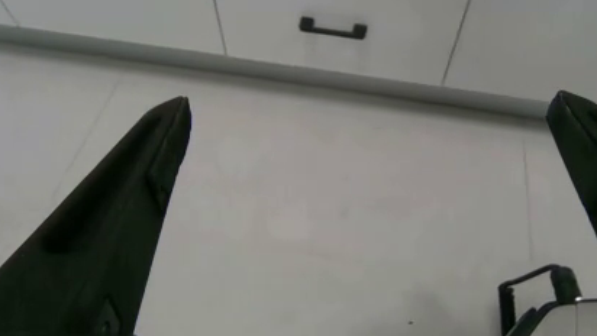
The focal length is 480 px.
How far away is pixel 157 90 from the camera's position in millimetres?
896

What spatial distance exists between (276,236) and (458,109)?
1.365 feet

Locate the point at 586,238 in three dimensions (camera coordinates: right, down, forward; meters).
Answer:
(0.462, 0.114, 0.735)

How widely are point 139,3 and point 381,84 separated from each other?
422mm

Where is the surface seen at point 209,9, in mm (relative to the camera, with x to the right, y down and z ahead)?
(-134, -240, 725)

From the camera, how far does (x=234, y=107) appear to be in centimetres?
86.9

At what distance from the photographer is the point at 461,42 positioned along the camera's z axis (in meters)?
0.67

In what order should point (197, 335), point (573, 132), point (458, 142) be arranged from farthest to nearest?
point (458, 142), point (197, 335), point (573, 132)

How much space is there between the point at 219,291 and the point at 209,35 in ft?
1.30

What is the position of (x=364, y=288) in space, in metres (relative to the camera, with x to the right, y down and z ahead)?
(0.097, 0.175, 0.695)

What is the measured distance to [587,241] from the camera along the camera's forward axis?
732mm

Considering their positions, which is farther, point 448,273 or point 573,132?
point 448,273

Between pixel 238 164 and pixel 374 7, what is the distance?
13.25 inches

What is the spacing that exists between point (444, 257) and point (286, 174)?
0.926ft

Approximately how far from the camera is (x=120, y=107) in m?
0.88

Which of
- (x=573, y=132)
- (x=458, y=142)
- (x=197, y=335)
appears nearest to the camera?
(x=573, y=132)

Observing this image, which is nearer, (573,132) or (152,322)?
(573,132)

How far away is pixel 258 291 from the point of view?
696mm

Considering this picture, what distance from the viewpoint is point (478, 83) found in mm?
735

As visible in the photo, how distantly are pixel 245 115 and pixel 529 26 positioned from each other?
1.591ft

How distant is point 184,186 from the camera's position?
2.594ft

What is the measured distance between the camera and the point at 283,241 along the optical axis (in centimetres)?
73.6

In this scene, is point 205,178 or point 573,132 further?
point 205,178
